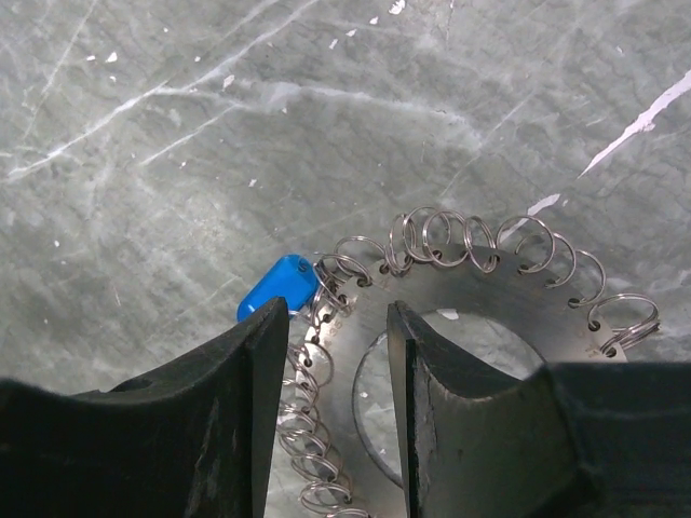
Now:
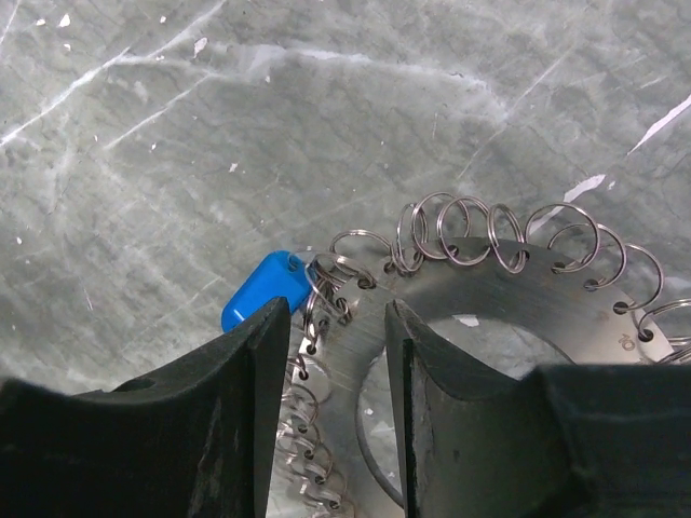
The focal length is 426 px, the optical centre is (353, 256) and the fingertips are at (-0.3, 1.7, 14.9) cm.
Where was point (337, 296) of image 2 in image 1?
[339, 293]
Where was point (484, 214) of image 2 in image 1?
[462, 224]
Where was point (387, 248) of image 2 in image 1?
[381, 252]
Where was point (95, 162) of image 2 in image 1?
[131, 176]
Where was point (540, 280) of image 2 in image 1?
[509, 279]
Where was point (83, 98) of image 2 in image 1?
[124, 122]
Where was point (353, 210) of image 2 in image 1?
[354, 221]
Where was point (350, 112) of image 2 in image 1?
[353, 139]
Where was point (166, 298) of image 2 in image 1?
[188, 295]
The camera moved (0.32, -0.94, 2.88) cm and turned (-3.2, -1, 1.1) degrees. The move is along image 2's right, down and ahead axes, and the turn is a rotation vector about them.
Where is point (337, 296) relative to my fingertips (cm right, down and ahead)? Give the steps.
In image 1: (339, 293)
Lens distortion: small
Without the rotation = (339, 293) rotated by (3.2, 1, -1.1) degrees = (347, 269)
Parallax in y = 269 - 296 = -27 px
Pixels from centre = 269 - 256 = 13 px
Depth = (focal length · move down - pixels from centre · move ahead) / parallax = (426 · (-0.94) - 13 · 2.88) / (-27) = (-400.44 - 37.44) / (-27) = -437.88 / (-27) = 16.2 cm
Right of the camera = (x - centre x) · depth / focal length = (337 - 353) · 16.2 / 426 = -0.6 cm
Down from the camera = (y - centre y) · depth / focal length = (296 - 256) · 16.2 / 426 = 1.5 cm
From the fingertips = (right, down, depth) - fingertips = (-0.6, 1.5, 16.2) - (-0.3, 1.7, 14.9) = (-0.3, -0.2, 1.3) cm
Between the fingers? maybe
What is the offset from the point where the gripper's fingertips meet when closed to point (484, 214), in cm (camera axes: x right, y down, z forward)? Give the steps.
In image 1: (462, 224)
Lens distortion: small
Without the rotation = (462, 224) rotated by (3.2, 1, -1.1) degrees = (470, 198)
Parallax in y = 198 - 214 = -16 px
Pixels from centre = 198 - 256 = -58 px
Depth = (focal length · move down - pixels from centre · move ahead) / parallax = (426 · (-0.94) - (-58) · 2.88) / (-16) = (-400.44 - (-167.04)) / (-16) = -233.4 / (-16) = 14.6 cm
Right of the camera = (x - centre x) · depth / focal length = (484 - 353) · 14.6 / 426 = 4.5 cm
Down from the camera = (y - centre y) · depth / focal length = (214 - 256) · 14.6 / 426 = -1.4 cm
From the fingertips = (right, down, depth) - fingertips = (4.5, -1.4, 14.6) - (-0.3, 1.7, 14.9) = (4.8, -3.1, -0.3) cm
Between the fingers? no
